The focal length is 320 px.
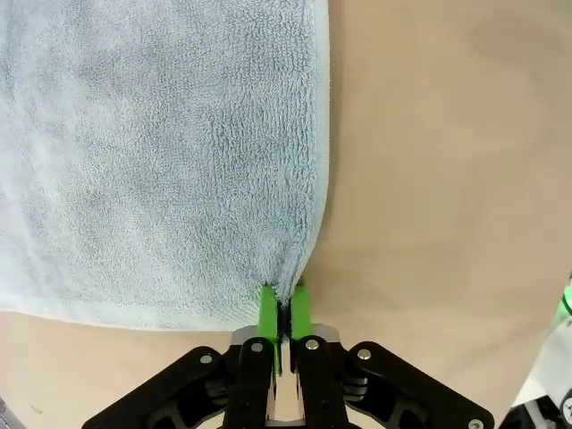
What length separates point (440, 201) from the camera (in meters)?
0.134

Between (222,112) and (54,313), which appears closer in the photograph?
(222,112)

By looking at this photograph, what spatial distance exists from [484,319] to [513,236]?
0.053m

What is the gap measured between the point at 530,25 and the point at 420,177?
97 millimetres

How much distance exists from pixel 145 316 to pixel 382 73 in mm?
173

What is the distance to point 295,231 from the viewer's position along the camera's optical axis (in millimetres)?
143

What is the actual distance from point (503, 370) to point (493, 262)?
0.100 m

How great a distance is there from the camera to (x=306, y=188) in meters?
0.136

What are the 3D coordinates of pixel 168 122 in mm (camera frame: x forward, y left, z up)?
(128, 50, 42)

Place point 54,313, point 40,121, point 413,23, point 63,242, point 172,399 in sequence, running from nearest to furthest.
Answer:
1. point 172,399
2. point 413,23
3. point 40,121
4. point 63,242
5. point 54,313

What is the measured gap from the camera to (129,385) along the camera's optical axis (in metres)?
0.197

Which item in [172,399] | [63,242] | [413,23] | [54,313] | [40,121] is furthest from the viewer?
[54,313]

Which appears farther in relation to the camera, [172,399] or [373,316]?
[373,316]

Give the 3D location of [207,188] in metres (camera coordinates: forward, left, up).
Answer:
(0.138, 0.034, 0.014)

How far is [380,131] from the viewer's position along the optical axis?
0.125 metres

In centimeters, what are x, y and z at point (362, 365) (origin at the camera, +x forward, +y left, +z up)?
(9.5, -2.4, -4.7)

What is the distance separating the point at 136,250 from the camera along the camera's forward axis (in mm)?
152

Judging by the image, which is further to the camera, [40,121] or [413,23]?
[40,121]

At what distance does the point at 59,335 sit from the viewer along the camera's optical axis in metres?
0.186

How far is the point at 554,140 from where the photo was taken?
0.386 feet

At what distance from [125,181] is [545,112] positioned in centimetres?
20.4

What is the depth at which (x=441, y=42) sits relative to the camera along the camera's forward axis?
0.109m

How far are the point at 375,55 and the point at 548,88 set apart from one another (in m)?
0.090
